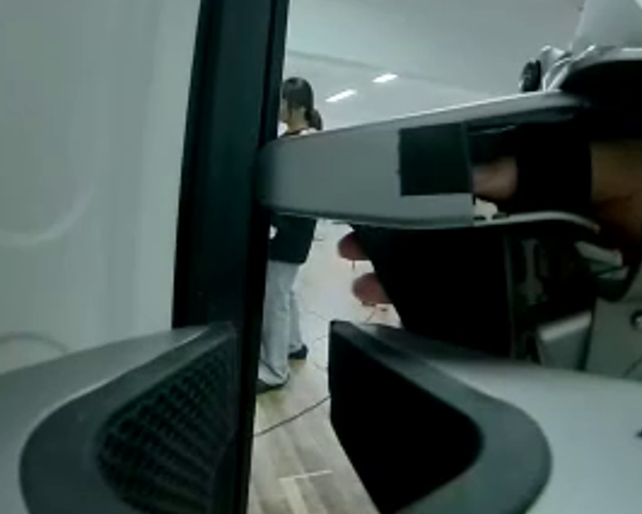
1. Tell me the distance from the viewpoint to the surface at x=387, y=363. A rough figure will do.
around 10 cm
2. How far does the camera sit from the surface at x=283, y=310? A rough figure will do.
around 204 cm
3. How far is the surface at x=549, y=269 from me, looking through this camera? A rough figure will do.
around 12 cm
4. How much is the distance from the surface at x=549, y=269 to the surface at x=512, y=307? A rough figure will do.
around 2 cm
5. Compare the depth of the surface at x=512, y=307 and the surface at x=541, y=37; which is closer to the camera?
the surface at x=512, y=307
